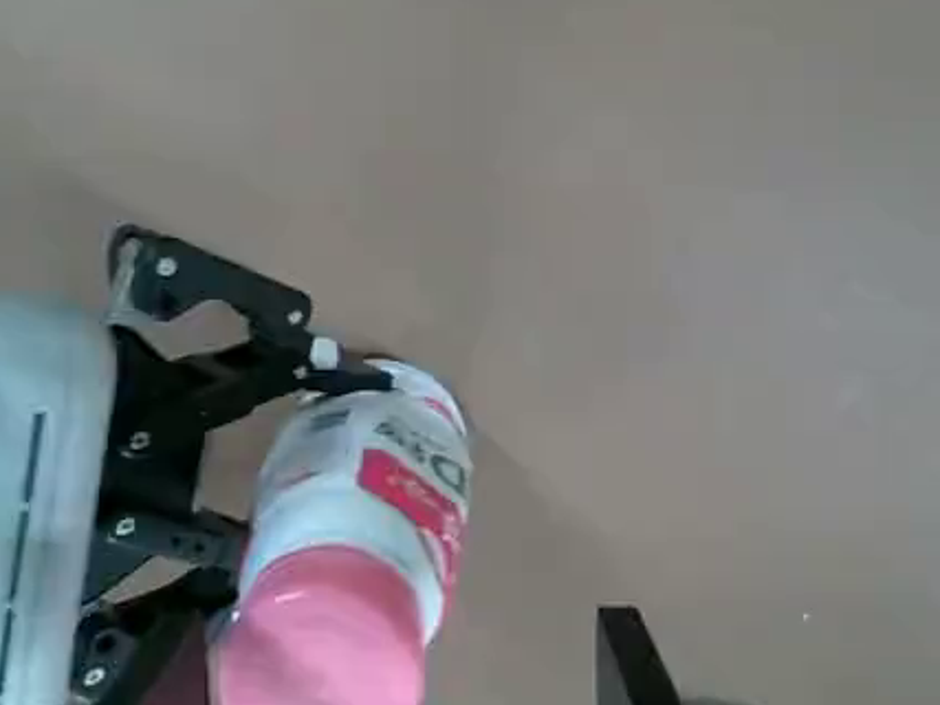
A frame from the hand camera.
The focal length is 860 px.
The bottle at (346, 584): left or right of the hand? left
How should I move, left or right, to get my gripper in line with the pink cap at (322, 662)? left
